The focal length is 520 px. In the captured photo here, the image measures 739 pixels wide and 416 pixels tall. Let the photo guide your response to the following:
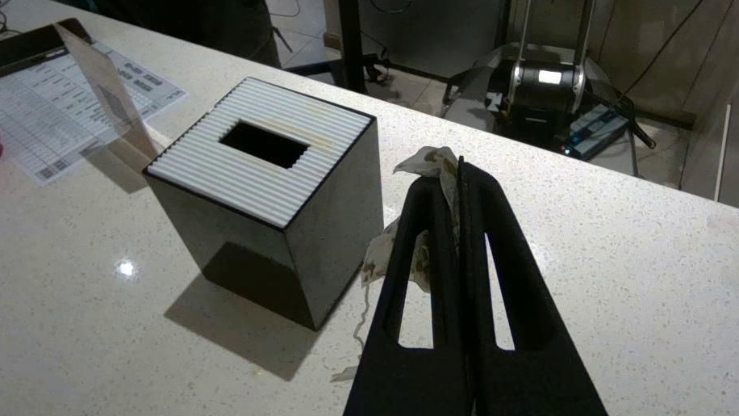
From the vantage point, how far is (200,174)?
400mm

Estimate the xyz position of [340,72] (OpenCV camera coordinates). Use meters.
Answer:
(-0.104, -0.500, 1.935)

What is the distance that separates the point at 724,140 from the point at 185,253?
1.139 metres

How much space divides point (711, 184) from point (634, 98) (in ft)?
2.256

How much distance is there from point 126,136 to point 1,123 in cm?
20.5

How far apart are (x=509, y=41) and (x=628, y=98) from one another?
1.387 feet

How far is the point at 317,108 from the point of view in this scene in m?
0.436

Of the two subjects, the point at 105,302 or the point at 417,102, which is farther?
the point at 417,102

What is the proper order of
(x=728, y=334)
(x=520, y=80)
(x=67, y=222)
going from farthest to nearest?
(x=520, y=80)
(x=67, y=222)
(x=728, y=334)

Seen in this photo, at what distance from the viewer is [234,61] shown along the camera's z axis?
2.499 ft

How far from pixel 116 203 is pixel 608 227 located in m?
0.539

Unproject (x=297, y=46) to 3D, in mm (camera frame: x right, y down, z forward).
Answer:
(-295, -671, 2190)

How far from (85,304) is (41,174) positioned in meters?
0.219

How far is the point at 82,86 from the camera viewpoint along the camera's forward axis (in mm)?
765

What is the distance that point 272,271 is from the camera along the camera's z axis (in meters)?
0.418

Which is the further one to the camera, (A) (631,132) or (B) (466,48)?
(B) (466,48)

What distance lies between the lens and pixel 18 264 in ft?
1.856

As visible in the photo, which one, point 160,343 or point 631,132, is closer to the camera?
point 160,343

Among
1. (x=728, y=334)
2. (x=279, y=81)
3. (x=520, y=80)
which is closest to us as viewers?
(x=728, y=334)

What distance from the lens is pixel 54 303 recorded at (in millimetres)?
531

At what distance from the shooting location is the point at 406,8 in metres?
1.777

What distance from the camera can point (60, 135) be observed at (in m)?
0.700

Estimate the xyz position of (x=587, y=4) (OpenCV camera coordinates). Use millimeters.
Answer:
(542, -504, 1242)
